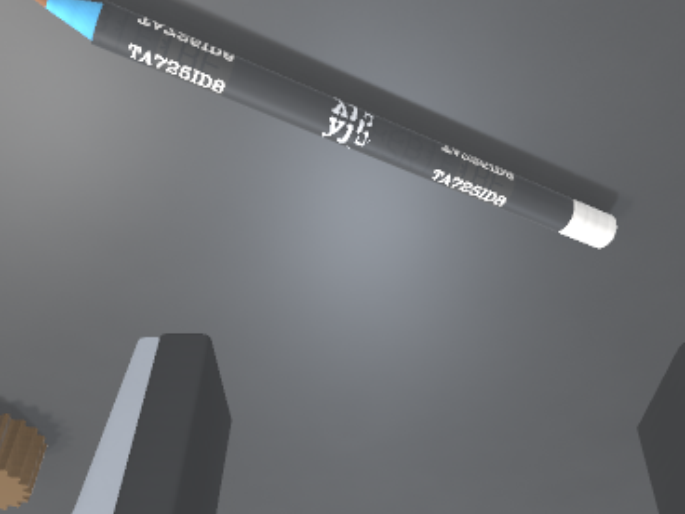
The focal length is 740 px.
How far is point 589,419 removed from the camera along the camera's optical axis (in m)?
0.269

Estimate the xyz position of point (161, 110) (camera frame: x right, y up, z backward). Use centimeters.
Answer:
(-4.3, 3.4, -17.6)

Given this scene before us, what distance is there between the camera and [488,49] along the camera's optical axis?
163 millimetres

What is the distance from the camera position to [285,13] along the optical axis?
15.8 centimetres

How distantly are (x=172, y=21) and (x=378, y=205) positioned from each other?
0.226 ft

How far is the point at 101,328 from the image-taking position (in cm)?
23.5

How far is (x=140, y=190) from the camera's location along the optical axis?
194 mm

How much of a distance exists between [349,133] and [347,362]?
10.0 centimetres

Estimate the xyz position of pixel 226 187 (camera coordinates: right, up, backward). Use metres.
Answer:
(-0.030, 0.018, -0.193)

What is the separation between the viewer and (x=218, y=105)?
175 millimetres

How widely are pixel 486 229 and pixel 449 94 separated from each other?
4.5 centimetres

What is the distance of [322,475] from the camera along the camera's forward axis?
30.2 centimetres

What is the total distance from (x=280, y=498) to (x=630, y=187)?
0.204 meters

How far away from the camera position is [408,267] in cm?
21.3

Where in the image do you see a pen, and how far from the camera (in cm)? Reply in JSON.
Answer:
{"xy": [326, 116], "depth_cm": 16.6}
